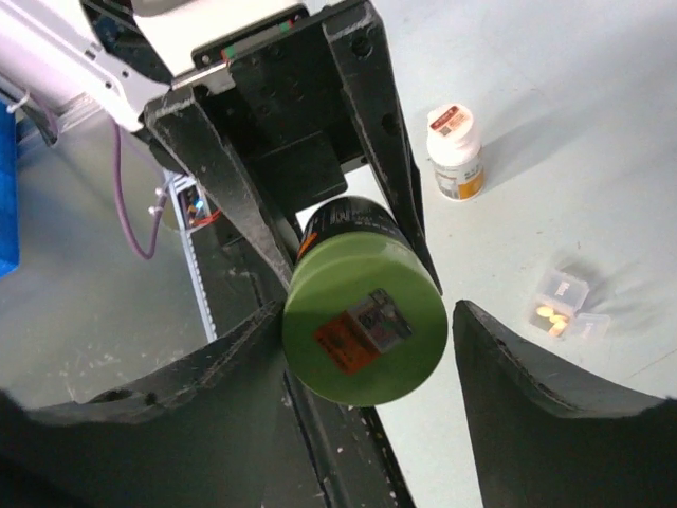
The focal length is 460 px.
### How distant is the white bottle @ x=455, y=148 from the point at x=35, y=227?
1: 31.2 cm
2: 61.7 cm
2: 61.7 cm

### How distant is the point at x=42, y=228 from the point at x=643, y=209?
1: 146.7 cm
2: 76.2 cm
2: 76.2 cm

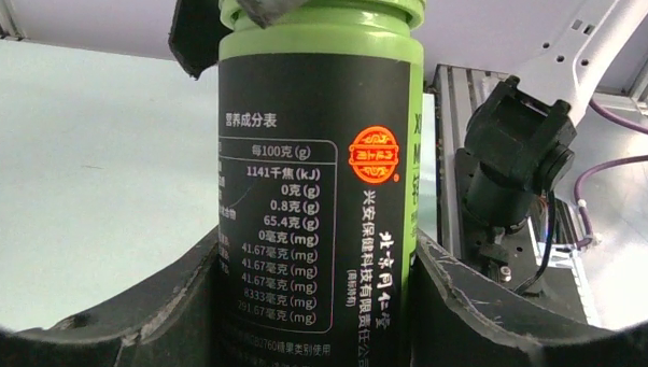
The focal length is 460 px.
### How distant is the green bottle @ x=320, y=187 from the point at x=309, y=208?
0.5 cm

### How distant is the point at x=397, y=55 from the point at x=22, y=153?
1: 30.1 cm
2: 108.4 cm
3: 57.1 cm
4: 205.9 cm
3: 57.1 cm

